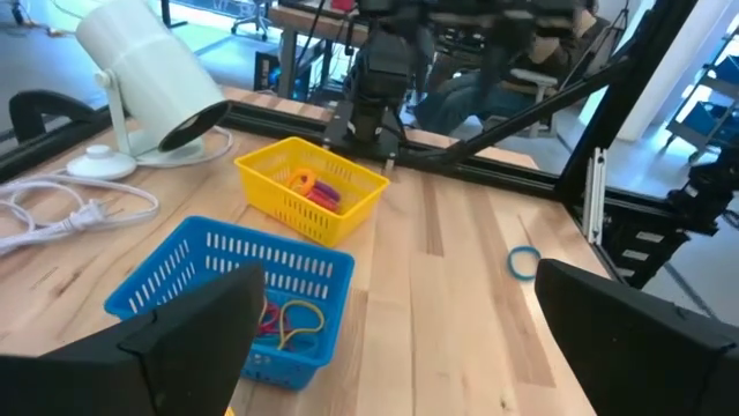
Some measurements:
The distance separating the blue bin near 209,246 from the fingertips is 27.7 cm.
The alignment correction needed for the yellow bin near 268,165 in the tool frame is 14.1 cm to the left and 5.1 cm down.
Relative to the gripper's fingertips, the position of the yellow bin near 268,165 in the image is higher.
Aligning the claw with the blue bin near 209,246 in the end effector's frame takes 15.8 cm to the left and 9.0 cm down.
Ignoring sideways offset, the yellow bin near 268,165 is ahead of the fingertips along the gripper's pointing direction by 36.3 cm.
